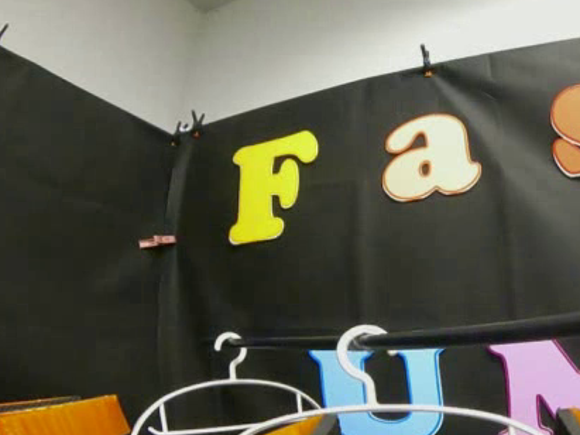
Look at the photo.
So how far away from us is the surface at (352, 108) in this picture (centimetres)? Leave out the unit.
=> 113.3
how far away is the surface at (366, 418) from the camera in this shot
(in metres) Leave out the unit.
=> 0.850
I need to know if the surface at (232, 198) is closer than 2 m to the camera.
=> yes
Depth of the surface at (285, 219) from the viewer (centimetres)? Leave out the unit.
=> 111.0
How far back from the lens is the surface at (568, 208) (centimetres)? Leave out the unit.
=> 76.6
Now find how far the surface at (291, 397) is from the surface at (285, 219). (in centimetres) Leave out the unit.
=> 47.5
